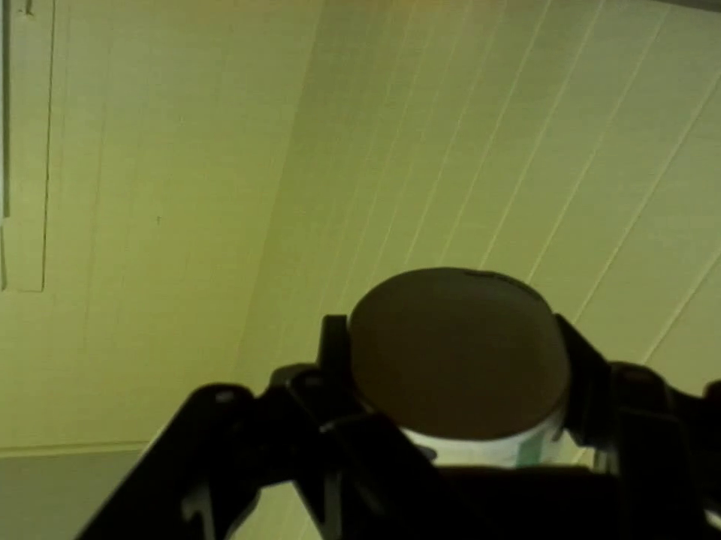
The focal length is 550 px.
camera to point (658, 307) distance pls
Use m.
0.49

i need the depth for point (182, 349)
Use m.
1.64

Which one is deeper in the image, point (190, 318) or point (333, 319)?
point (190, 318)

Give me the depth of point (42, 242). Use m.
1.35

